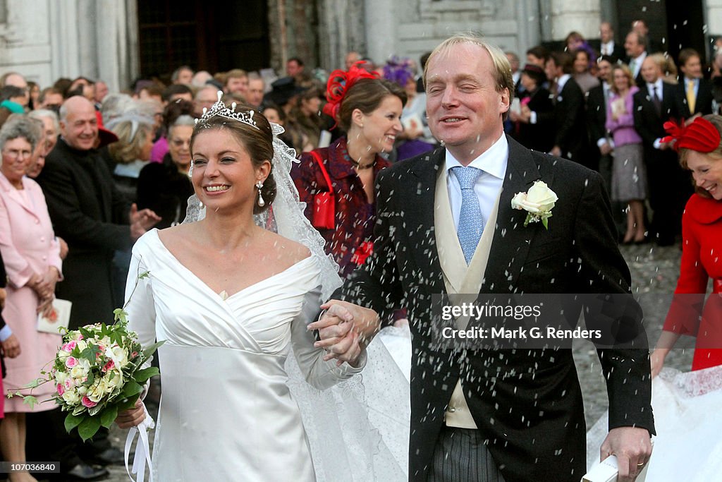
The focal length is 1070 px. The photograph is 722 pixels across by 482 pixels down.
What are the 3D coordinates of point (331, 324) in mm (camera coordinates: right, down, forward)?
(-104, 295, 3787)

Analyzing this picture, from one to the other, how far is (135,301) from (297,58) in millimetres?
14309

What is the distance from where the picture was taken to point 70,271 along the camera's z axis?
7637 millimetres

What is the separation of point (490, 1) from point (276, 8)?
14.4 ft

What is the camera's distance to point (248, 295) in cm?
416

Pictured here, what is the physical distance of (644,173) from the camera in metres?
13.2

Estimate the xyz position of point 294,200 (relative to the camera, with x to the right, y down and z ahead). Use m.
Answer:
(-0.31, -0.19, 5.04)

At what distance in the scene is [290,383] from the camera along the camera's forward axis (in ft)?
14.6

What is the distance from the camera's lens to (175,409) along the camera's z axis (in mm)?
4156

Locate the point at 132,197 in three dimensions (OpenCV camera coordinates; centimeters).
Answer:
(-190, -36, 886)

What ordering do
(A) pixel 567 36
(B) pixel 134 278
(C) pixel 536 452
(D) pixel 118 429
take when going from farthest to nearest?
(A) pixel 567 36
(D) pixel 118 429
(B) pixel 134 278
(C) pixel 536 452

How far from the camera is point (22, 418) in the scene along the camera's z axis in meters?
6.81

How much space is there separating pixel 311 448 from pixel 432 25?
15543 millimetres

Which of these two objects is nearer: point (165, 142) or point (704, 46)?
point (165, 142)

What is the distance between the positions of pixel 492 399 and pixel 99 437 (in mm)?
4773

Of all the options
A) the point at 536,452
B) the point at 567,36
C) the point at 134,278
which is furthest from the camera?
the point at 567,36

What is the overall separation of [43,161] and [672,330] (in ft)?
14.5

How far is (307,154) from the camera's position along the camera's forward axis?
6.41 metres

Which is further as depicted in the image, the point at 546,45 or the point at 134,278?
the point at 546,45

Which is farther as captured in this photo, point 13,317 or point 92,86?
point 92,86

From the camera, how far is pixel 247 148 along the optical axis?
4.35 metres

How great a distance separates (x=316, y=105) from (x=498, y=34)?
8000mm

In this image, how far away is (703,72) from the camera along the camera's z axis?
13664 millimetres
